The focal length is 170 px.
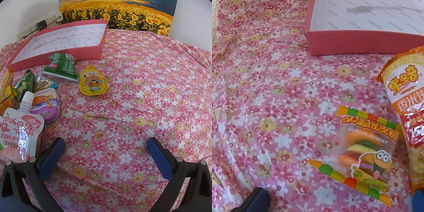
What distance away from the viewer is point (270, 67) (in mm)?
178

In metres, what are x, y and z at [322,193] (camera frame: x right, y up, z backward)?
(0.002, -0.052, -0.094)

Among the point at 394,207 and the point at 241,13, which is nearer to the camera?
the point at 394,207

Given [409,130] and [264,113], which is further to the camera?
[264,113]

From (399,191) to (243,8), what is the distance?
30.0 cm

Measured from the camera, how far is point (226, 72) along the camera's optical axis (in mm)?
190

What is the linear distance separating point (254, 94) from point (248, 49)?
0.093m

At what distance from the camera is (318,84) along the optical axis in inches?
5.98

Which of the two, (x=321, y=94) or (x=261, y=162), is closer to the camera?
(x=261, y=162)

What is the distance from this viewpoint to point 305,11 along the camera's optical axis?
25.3cm

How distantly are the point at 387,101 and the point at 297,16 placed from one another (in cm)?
20.3

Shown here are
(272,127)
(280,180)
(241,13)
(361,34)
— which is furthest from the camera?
(241,13)

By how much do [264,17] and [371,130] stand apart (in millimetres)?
249

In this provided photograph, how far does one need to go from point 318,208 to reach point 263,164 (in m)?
0.048

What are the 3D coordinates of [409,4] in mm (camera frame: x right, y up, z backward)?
(142, 182, -229)

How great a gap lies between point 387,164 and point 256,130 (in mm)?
97

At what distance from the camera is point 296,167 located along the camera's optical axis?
108 mm

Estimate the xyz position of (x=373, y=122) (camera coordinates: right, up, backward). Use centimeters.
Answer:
(3.7, -1.1, -11.1)

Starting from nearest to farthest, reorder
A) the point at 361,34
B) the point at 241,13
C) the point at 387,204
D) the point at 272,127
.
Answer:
the point at 387,204 < the point at 272,127 < the point at 361,34 < the point at 241,13

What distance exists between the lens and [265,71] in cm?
17.5

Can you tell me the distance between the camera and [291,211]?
87 mm

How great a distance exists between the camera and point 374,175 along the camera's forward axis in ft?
0.289

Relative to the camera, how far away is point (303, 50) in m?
0.189
